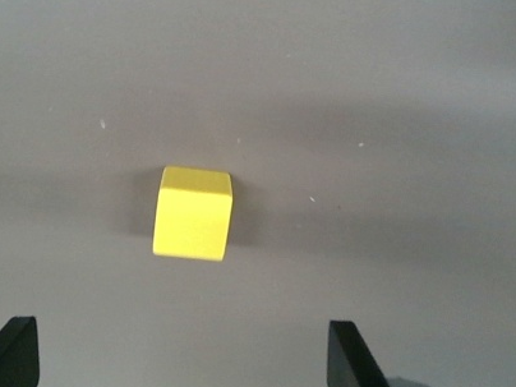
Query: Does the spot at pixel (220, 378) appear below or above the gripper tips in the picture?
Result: The spot at pixel (220, 378) appears below the gripper tips in the picture.
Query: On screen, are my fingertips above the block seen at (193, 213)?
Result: No.
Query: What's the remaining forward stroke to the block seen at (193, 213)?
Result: The gripper's remaining advance to be level with the block seen at (193, 213) is 17.2 cm.
